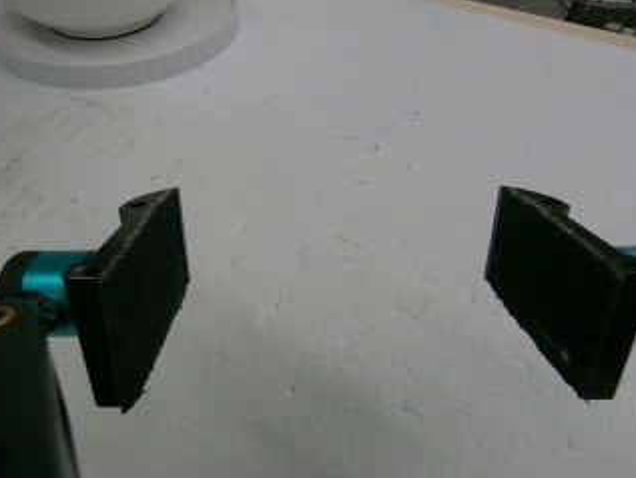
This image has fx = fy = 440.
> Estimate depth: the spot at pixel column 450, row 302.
6.7 inches or so.
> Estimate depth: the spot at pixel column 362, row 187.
8.2 inches or so.
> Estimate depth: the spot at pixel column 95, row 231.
7.3 inches or so.
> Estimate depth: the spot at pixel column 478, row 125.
9.6 inches or so.
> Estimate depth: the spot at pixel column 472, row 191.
8.3 inches or so.
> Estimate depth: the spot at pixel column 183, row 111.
9.6 inches or so.
